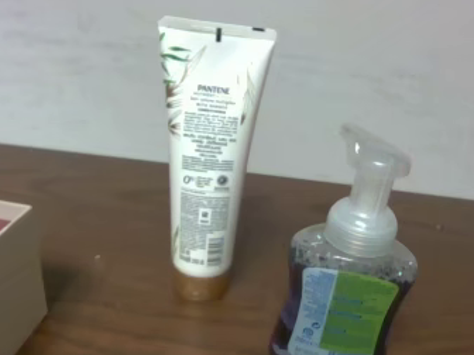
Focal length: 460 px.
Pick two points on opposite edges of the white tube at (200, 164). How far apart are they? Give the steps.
Real size ≈ 20.8 cm
Endpoints: (183, 297), (218, 24)
Size in pixels = √((218 - 183)² + (297 - 24)²) = 275 px
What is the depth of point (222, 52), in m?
0.30
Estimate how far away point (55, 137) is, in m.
0.60
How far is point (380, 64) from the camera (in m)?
0.55
